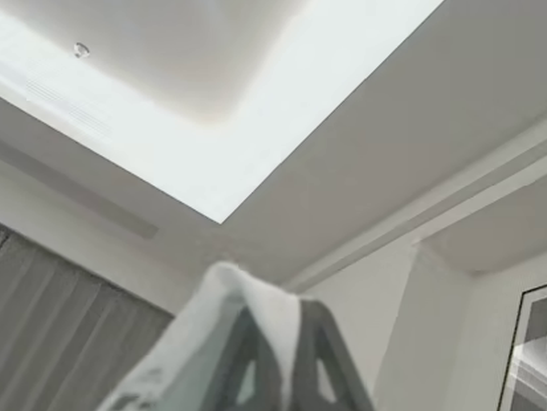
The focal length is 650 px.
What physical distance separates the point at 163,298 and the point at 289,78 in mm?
1854

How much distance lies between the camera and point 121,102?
3.081 meters

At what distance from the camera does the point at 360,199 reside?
2.788 m

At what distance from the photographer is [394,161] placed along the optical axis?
99.40 inches

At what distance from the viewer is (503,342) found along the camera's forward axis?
83.84 inches

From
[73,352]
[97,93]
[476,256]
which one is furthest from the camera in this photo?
[73,352]

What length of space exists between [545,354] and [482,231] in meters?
0.533

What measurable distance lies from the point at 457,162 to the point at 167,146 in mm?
1443

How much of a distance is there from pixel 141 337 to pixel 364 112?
2.043m

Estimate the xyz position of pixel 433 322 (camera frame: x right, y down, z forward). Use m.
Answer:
(0.587, 0.431, 2.346)

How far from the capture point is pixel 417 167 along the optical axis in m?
2.506

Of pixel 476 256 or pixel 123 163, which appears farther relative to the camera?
pixel 123 163

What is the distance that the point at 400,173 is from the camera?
8.421 feet

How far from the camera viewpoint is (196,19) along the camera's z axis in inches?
98.78

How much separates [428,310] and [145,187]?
1.688 meters

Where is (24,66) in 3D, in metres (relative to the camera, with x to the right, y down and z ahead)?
(-1.178, -0.650, 3.131)

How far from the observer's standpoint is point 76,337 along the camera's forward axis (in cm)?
366.8

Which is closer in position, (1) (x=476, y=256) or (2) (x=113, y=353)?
(1) (x=476, y=256)

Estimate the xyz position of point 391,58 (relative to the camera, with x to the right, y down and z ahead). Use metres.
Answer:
(0.383, -0.475, 2.162)

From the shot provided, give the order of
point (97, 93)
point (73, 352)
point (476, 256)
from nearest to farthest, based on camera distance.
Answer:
1. point (476, 256)
2. point (97, 93)
3. point (73, 352)

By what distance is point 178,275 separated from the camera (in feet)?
13.145

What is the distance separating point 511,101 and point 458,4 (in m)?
0.383
